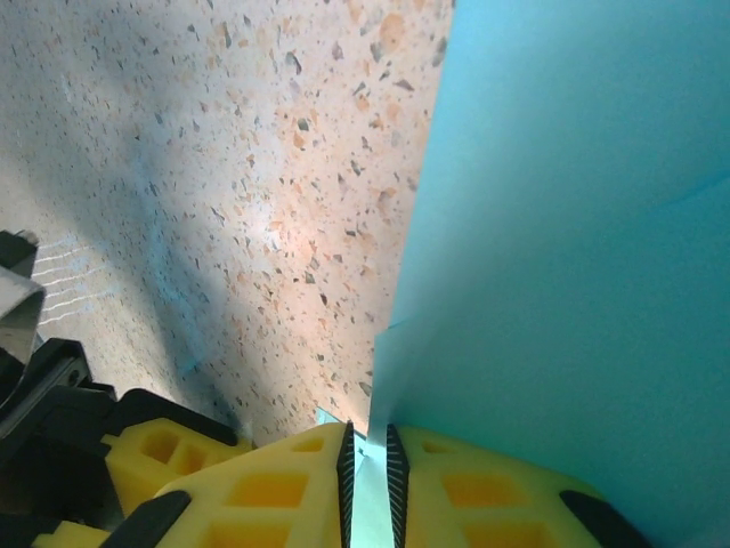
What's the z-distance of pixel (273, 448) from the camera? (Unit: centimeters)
Approximately 7.7cm.
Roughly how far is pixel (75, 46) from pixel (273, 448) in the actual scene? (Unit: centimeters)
Approximately 15.4cm.
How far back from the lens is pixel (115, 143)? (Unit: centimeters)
Approximately 15.2cm.
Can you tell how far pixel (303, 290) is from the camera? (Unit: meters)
Approximately 0.100m.
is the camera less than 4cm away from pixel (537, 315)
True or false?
False.
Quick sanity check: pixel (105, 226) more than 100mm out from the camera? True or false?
True.
